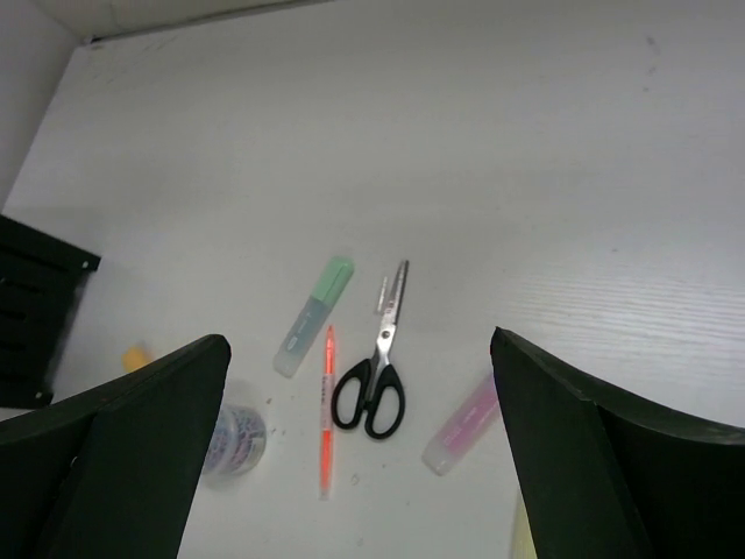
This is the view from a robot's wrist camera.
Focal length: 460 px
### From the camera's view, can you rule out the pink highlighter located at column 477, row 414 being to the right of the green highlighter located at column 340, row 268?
no

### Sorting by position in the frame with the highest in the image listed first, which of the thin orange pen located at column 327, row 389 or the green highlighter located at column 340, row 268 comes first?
the green highlighter

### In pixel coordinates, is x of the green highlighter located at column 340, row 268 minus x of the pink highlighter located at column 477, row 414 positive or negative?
negative

